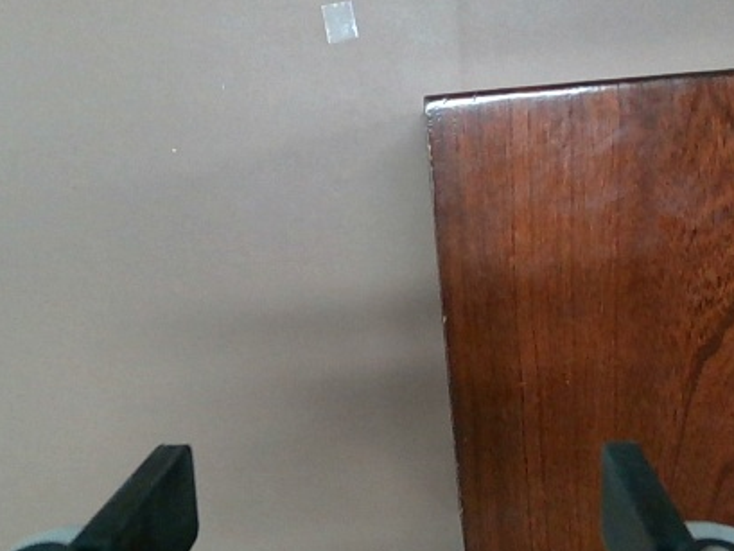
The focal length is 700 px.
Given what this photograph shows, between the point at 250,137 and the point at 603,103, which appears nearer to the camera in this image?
the point at 603,103

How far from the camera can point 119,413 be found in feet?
1.989

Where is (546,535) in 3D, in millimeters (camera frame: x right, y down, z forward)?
(96, 138, 375)

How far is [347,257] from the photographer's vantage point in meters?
0.567

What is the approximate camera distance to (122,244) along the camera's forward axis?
0.578 metres

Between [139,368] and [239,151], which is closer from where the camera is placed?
[239,151]

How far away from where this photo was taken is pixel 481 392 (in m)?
0.362

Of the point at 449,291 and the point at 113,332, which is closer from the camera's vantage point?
the point at 449,291

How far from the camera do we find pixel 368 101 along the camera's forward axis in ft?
1.778

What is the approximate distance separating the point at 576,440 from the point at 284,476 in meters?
0.312

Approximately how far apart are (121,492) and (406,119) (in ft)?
1.457

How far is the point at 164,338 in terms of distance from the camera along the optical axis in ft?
1.939

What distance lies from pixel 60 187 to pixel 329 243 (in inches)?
8.70

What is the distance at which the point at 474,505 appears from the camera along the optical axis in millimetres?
374

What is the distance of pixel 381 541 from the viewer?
24.09 inches

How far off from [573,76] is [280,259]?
0.275 metres

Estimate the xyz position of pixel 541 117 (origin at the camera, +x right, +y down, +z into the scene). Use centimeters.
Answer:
(8.6, -7.8, 33.4)

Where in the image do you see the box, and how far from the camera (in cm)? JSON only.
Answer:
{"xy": [691, 359], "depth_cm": 35.1}
